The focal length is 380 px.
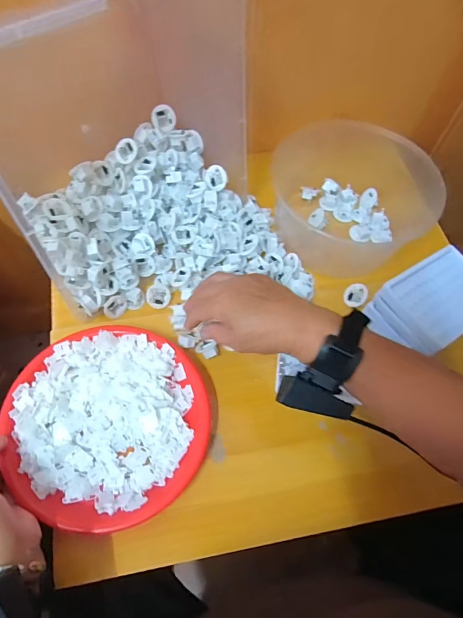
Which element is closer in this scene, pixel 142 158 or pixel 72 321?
pixel 72 321

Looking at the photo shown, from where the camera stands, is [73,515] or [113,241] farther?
[113,241]

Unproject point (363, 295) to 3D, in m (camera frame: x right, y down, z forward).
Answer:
(0.179, -0.015, 0.534)

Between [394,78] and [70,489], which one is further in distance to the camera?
[394,78]

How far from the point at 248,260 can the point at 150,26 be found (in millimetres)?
305

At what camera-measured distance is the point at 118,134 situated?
0.578m

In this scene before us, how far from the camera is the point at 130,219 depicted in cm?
53.1

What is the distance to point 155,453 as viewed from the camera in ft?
1.327

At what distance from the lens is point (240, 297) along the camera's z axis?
0.366m

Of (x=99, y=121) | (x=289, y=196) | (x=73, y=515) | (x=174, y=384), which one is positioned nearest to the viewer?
(x=73, y=515)

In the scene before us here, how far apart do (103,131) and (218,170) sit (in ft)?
0.578

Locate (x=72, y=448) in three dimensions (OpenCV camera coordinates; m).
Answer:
(-0.177, 0.155, 0.398)

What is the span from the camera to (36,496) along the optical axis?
1.191 ft

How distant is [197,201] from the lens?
556mm

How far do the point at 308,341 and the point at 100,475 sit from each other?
0.867 feet

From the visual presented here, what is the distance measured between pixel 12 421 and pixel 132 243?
26.9 cm

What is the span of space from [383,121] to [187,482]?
28.45 inches

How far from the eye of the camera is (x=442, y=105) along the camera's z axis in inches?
28.84

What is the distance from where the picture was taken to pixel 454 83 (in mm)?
691

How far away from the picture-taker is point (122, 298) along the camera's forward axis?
50.3 cm

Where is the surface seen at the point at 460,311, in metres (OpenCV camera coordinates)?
(0.275, 0.006, 0.475)

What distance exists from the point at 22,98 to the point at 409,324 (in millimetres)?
552

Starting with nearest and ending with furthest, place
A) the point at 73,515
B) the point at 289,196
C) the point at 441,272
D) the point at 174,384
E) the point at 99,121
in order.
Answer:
the point at 73,515, the point at 174,384, the point at 441,272, the point at 99,121, the point at 289,196
